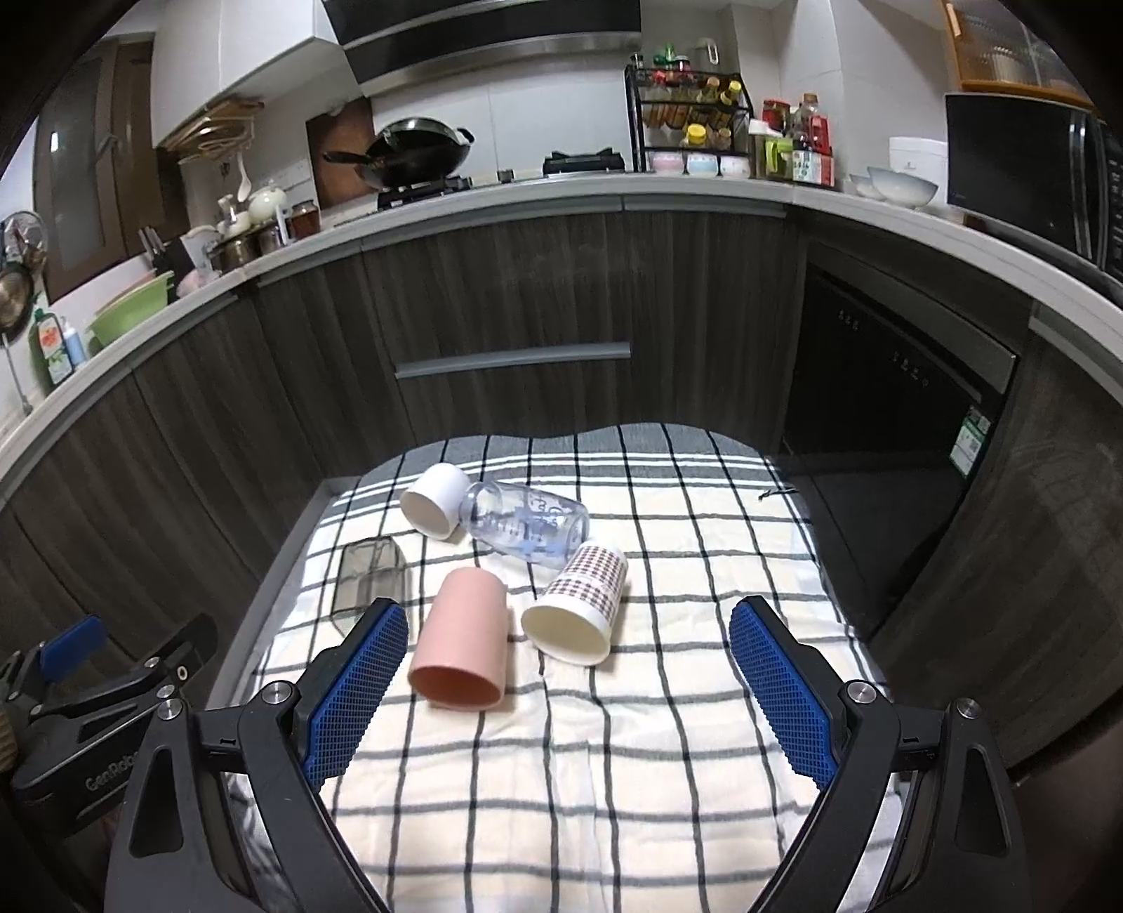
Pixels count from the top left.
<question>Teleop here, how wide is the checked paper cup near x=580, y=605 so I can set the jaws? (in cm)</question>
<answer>6.1 centimeters</answer>
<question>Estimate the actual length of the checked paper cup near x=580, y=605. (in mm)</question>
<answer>103 millimeters</answer>
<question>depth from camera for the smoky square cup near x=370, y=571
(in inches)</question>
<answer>17.0 inches</answer>
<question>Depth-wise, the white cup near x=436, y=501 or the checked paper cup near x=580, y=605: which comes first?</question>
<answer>the checked paper cup</answer>
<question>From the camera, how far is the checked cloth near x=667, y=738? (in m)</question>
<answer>0.279 meters</answer>
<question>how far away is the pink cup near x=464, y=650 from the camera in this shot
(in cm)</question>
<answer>28.4 centimeters</answer>
